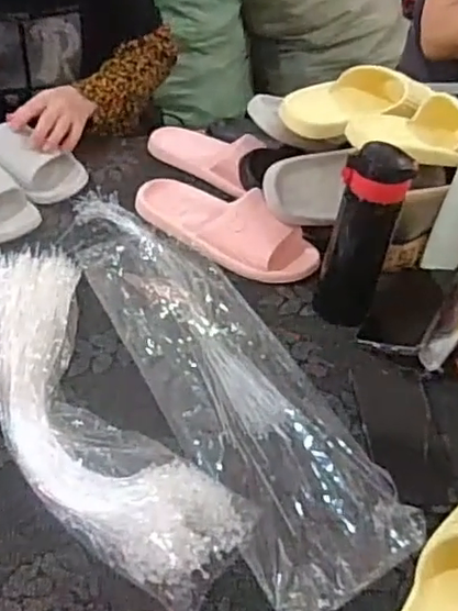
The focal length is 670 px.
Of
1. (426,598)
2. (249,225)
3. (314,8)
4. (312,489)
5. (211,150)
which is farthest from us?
(314,8)

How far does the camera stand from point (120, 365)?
708mm

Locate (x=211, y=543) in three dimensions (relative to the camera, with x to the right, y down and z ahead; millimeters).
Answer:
(-15, 190, 561)

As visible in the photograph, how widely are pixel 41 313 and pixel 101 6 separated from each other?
0.612m

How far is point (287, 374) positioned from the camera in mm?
711

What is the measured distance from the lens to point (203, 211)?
2.871 feet

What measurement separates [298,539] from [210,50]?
71.88 inches

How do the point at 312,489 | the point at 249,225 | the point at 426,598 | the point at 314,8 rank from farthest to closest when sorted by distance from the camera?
1. the point at 314,8
2. the point at 249,225
3. the point at 312,489
4. the point at 426,598

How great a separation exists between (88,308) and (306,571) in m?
0.362

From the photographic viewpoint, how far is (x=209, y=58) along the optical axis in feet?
6.931

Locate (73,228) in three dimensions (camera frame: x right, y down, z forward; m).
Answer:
(-0.202, -0.102, 0.854)

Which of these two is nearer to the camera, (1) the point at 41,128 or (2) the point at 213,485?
(2) the point at 213,485

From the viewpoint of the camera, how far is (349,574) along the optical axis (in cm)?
57.0

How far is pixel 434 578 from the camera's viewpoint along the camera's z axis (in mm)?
543

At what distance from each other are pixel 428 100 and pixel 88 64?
562 millimetres

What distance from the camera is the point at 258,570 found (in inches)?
22.23

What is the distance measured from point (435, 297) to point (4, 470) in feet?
1.752

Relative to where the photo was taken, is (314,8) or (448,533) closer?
(448,533)

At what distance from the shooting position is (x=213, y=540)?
563 mm

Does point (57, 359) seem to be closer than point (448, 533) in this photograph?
No

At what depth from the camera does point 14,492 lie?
1.936 feet

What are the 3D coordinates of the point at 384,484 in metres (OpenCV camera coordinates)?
(0.140, 0.158, 0.624)

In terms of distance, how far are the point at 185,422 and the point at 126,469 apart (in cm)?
9.1
